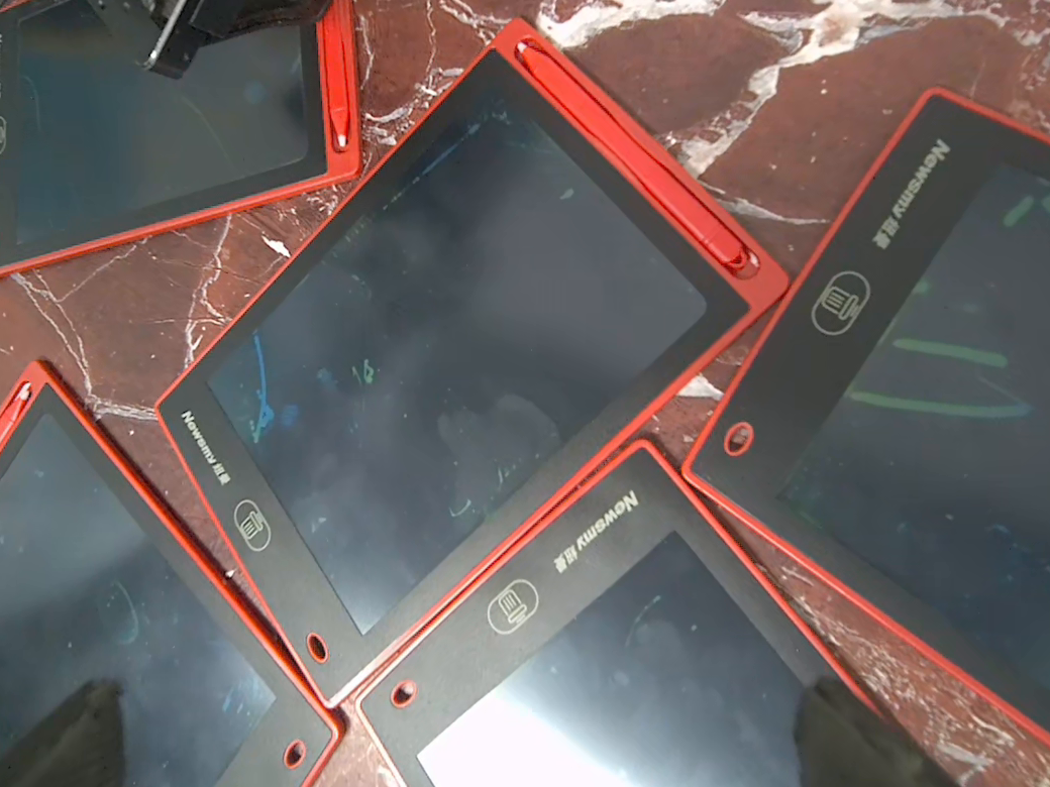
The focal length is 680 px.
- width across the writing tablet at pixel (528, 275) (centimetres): 14.1
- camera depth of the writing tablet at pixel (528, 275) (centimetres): 25.8
